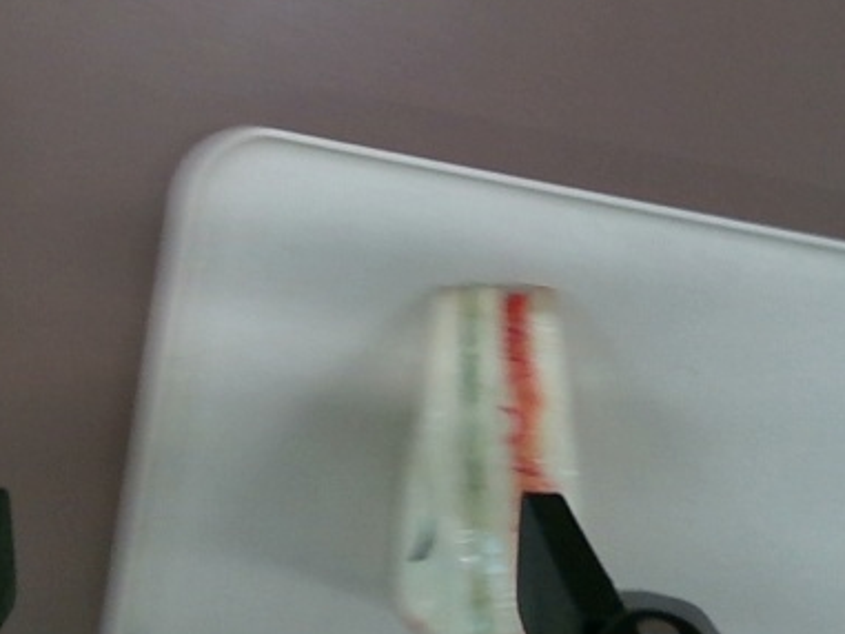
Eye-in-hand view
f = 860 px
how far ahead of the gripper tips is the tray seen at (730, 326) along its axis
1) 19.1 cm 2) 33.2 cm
1
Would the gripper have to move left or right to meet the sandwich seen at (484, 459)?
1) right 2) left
1
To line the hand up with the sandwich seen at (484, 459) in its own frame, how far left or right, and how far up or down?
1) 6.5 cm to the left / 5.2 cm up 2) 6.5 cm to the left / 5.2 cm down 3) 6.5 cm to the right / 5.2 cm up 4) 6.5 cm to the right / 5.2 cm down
4
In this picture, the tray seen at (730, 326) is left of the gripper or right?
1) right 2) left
1
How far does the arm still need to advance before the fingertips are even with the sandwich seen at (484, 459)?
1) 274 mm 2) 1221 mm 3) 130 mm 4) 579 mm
3
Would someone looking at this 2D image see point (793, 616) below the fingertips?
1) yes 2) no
1
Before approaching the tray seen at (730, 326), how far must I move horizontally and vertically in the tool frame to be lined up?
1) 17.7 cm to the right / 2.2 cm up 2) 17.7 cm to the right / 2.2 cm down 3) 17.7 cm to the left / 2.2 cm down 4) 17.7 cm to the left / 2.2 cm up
2
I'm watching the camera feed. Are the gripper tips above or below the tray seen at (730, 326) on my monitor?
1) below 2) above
1
